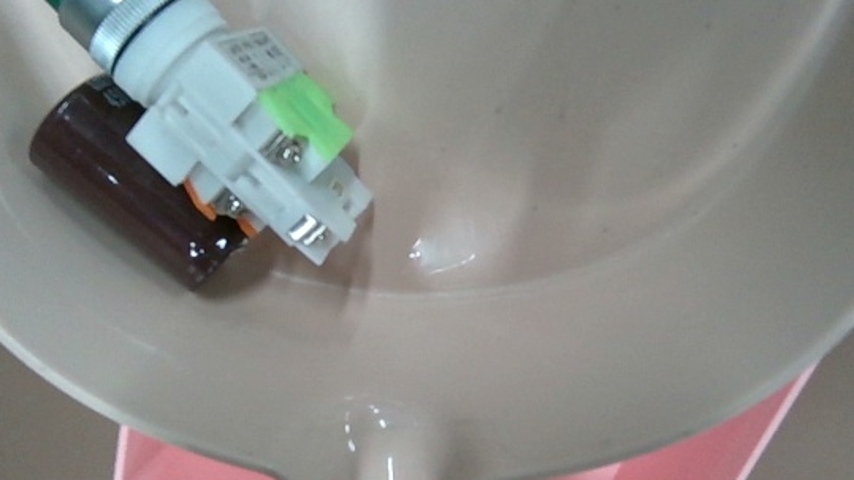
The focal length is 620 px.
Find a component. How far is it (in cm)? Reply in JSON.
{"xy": [236, 127], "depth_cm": 13.7}
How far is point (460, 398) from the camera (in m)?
0.154
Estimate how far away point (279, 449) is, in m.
0.137
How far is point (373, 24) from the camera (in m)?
0.150
